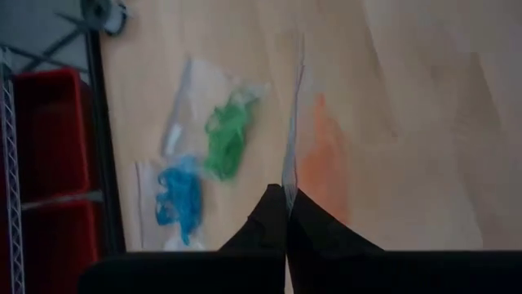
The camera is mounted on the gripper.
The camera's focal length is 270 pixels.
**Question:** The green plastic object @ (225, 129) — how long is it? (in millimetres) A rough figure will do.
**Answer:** Best guess, 129 mm.

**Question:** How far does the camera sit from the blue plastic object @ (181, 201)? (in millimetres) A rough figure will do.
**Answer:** The depth is 399 mm.

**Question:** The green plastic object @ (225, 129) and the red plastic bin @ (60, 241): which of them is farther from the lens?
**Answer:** Farther: the red plastic bin

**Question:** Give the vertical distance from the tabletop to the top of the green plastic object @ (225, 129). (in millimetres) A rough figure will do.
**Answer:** It reaches 23 mm.

